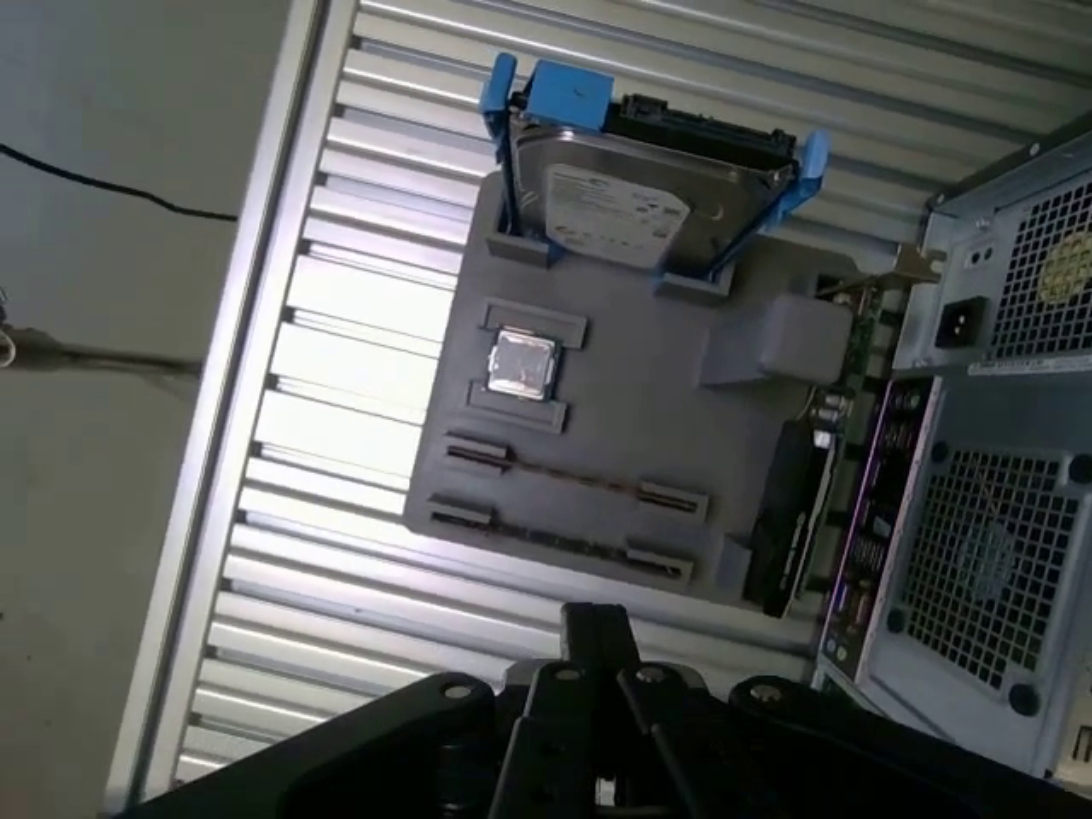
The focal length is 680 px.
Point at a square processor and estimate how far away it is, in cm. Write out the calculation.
Position in the image: (521, 357)
Endpoints: (488, 356), (555, 372)
Size in the image = sqrt((555 - 488)^2 + (372 - 356)^2) = 69 px
Actual size: about 3.6 cm
Depth = focal length * actual size / size in the image = 680 * 3.6 / 69 = 35.5 cm
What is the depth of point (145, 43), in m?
1.164
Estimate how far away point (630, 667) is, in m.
0.118
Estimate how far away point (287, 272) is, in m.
0.378
